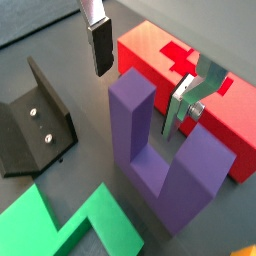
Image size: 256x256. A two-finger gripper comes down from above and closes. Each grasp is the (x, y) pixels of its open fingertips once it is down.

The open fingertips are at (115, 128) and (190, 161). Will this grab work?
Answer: No

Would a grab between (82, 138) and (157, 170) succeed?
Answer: No

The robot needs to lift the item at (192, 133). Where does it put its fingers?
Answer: [[98, 106], [165, 133]]

